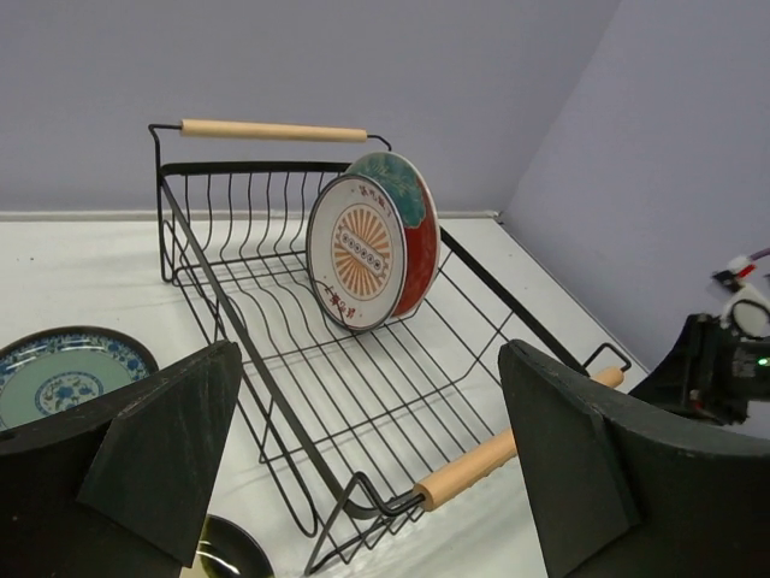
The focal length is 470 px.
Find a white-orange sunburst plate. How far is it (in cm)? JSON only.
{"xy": [356, 241], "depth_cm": 60.3}
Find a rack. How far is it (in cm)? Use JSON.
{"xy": [354, 416], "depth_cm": 53.2}
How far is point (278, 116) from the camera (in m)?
0.682
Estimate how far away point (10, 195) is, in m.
0.588
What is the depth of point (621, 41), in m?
0.841
